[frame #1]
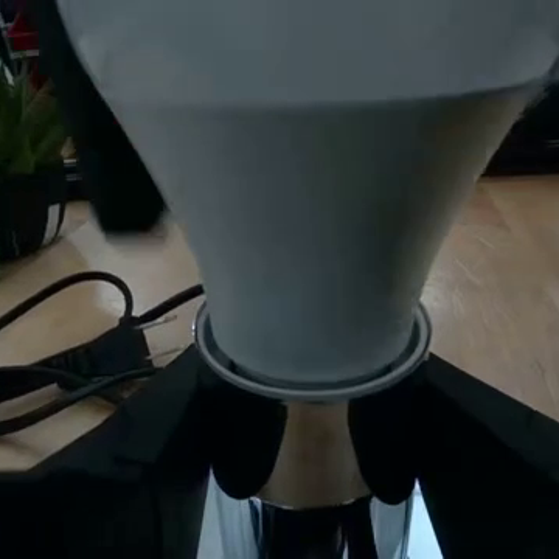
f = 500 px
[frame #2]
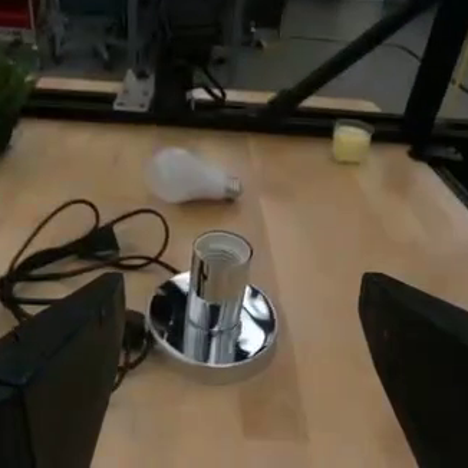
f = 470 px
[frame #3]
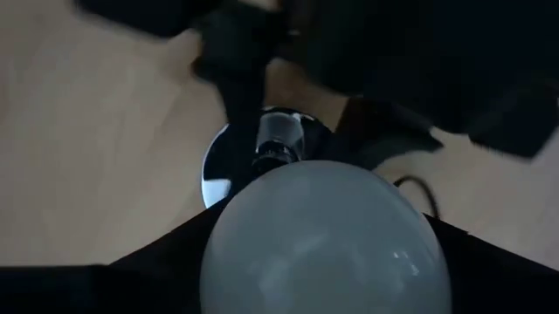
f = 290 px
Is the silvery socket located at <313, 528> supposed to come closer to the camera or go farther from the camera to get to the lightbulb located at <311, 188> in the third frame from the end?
closer

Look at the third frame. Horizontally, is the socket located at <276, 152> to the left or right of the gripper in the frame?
left

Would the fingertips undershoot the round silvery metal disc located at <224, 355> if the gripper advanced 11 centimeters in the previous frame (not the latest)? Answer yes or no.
Yes.

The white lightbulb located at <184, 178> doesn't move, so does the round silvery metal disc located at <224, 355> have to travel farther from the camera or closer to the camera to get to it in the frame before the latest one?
farther

